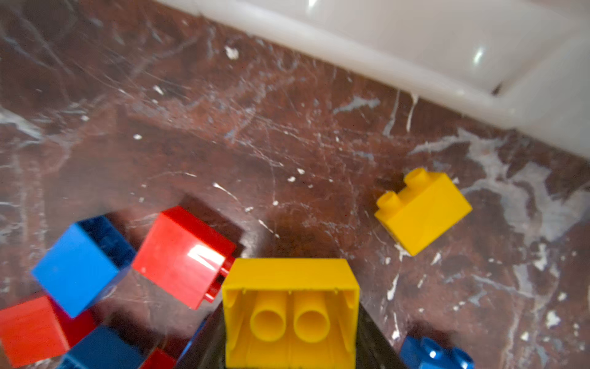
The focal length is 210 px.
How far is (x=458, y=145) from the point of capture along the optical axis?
10.0cm

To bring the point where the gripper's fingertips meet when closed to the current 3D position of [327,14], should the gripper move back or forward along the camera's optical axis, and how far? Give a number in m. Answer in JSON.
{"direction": "back", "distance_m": 0.030}

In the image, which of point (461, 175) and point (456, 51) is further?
point (461, 175)

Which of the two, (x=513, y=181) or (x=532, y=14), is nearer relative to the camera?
(x=532, y=14)

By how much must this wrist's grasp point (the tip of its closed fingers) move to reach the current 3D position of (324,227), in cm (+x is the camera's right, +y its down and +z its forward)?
(2.0, -3.0, 1.5)

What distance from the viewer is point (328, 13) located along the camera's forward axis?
64 mm

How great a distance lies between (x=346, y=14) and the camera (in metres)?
0.063

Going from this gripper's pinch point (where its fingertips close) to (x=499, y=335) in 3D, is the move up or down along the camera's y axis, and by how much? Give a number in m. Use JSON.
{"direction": "down", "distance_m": 0.023}

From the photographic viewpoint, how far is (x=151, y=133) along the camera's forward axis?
0.363ft

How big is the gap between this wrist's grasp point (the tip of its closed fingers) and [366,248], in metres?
0.049

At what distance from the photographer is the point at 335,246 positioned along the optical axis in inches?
4.34

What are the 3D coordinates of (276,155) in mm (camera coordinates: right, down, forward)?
(-6, -15, 107)

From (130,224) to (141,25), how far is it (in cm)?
9.8

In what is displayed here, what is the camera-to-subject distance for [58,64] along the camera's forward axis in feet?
0.360

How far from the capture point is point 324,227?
0.110 metres

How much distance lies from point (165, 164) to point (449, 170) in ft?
0.479

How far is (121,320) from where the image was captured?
4.91 inches

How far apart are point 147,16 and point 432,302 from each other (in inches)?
7.93

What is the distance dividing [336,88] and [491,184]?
0.287 feet

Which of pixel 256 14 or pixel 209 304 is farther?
pixel 209 304

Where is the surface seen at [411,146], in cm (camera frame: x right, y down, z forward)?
(6.1, -1.8, 10.2)

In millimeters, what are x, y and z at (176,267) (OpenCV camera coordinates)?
(-54, 37, 102)

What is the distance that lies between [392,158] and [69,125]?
0.567 feet

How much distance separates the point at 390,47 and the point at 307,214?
7.4 centimetres

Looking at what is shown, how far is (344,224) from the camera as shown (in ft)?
0.356
